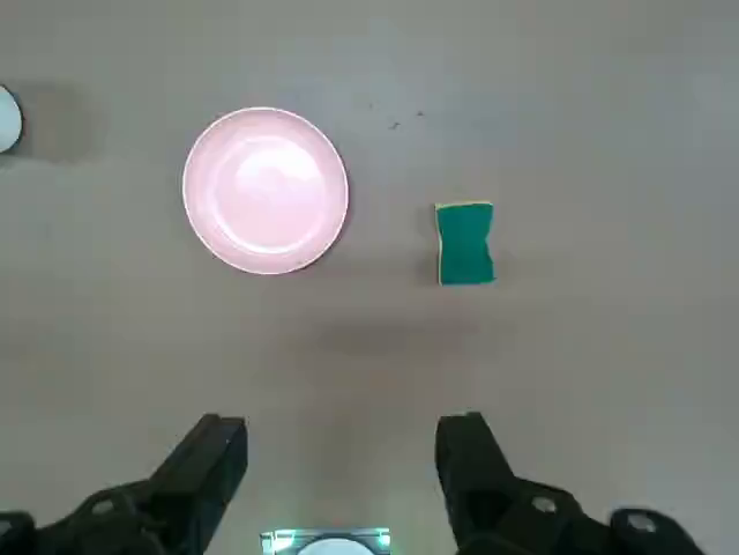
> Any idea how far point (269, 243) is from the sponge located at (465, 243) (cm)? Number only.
24.8
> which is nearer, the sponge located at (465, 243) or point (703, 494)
sponge located at (465, 243)
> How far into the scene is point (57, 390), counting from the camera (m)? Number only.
0.618
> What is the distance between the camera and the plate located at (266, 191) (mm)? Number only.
557
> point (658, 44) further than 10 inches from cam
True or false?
True
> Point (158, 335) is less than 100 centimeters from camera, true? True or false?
True
